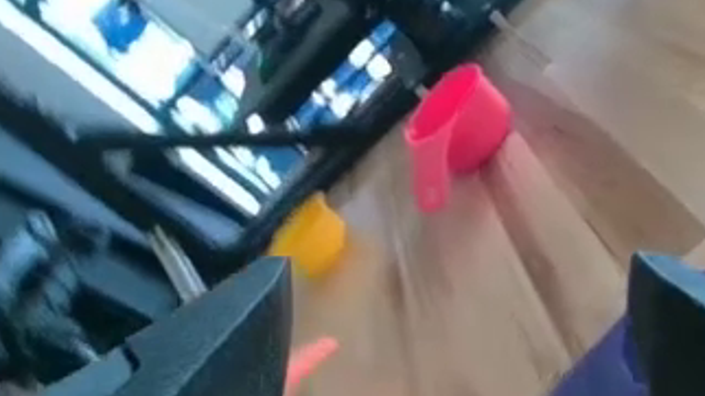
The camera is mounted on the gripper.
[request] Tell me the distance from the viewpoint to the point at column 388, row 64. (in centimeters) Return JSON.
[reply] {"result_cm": 80.9}
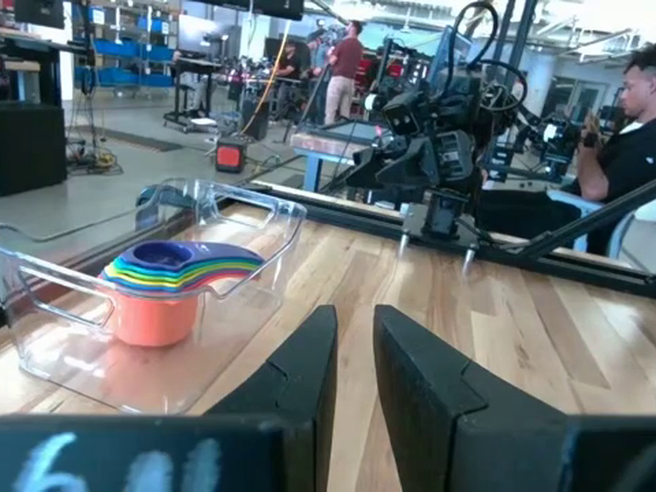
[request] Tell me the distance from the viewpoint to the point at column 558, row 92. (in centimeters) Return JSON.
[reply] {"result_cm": 376.8}
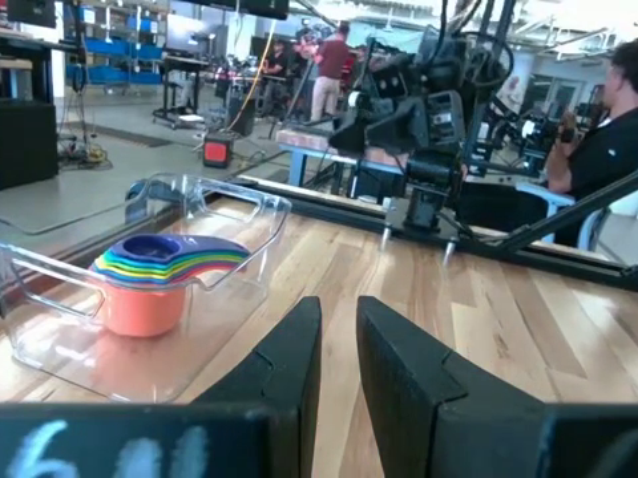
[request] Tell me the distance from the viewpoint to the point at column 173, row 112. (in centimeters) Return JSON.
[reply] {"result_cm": 437.5}
